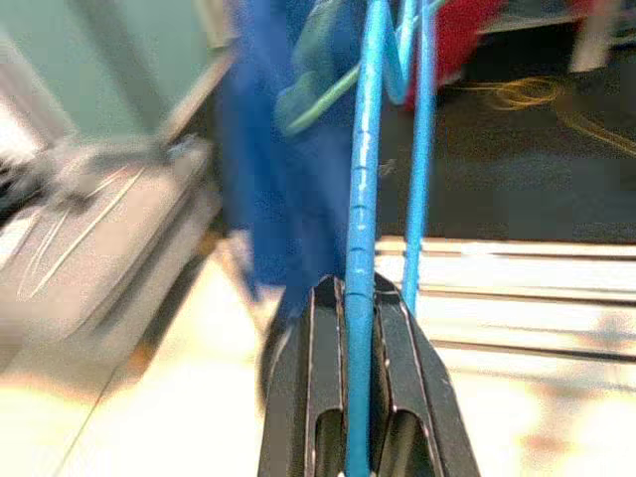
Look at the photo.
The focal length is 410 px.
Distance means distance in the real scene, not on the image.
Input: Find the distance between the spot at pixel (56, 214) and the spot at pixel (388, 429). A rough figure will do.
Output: 99 centimeters
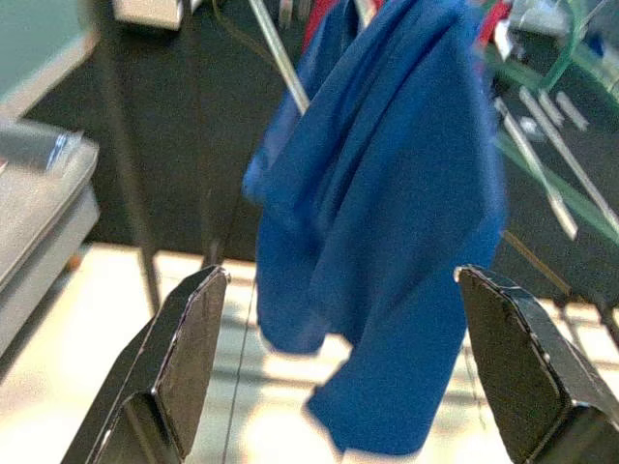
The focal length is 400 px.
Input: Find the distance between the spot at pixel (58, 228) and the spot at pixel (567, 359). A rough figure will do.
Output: 88 centimeters
